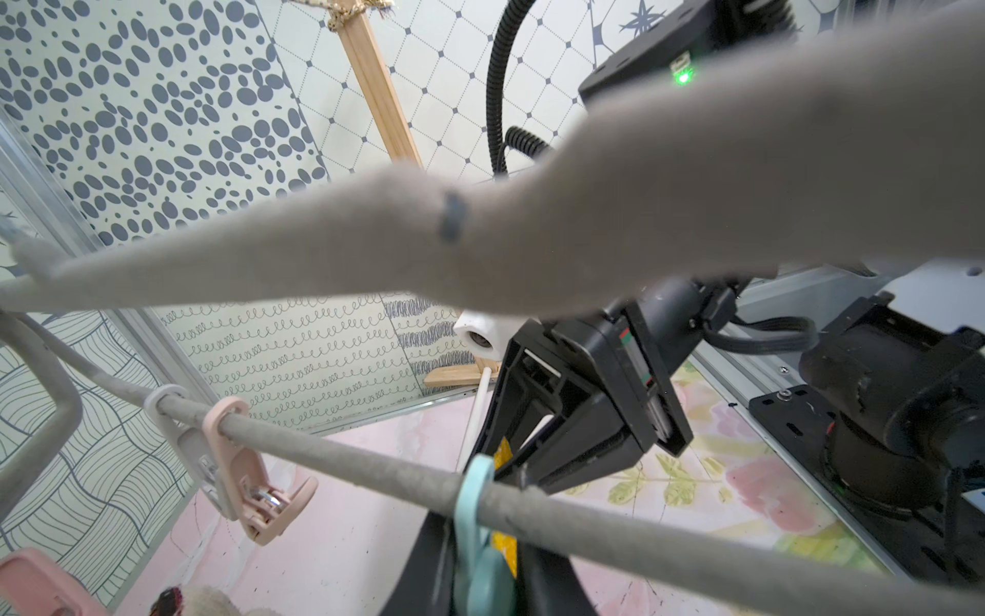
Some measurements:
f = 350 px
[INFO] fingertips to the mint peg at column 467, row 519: 3.2 centimeters
